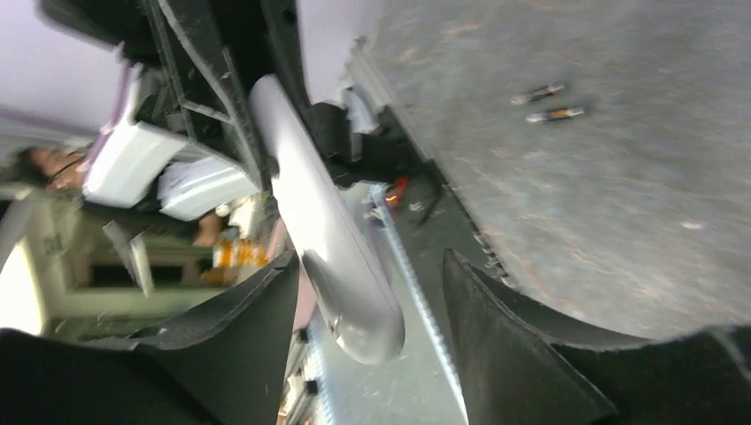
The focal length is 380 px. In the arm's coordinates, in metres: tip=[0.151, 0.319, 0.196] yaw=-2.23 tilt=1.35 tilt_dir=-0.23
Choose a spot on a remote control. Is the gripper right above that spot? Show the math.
Remote control: at (323, 222)
Where the gripper would land: (640, 269)
Gap right in the image ≈ 0.004 m
Gap up in the image ≈ 0.011 m
Image right, in the arm's axes = (cos(yaw), sin(yaw)) = (cos(-2.23), sin(-2.23)) = (-0.612, -0.790)
Image up, in the arm's axes = (-sin(yaw), cos(yaw)) = (0.790, -0.612)
Move = gap right * image right + gap up * image up = 0.004 * (-0.612, -0.790) + 0.011 * (0.790, -0.612) = (0.006, -0.010) m
New position = tip + move = (0.151, 0.319) + (0.006, -0.010) = (0.157, 0.309) m
Distance to move = sqrt(0.006^2 + (-0.010)^2) = 0.012 m
Lined up (within 0.02 m)? 0.012 < 0.02, so yes
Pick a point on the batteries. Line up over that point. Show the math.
Batteries: at (557, 115)
Where the gripper would land: (640, 269)
Gap right in the image ≈ -0.037 m
Gap up in the image ≈ 0.117 m
Image right, in the arm's axes = (cos(yaw), sin(yaw)) = (cos(-2.23), sin(-2.23)) = (-0.612, -0.790)
Image up, in the arm's axes = (-sin(yaw), cos(yaw)) = (0.790, -0.612)
Move = gap right * image right + gap up * image up = -0.037 * (-0.612, -0.790) + 0.117 * (0.790, -0.612) = (0.115, -0.042) m
New position = tip + move = (0.151, 0.319) + (0.115, -0.042) = (0.266, 0.277) m
Distance to move = sqrt(0.115^2 + (-0.042)^2) = 0.122 m
Lined up already (within 0.02 m)? 0.122 >= 0.02, so no
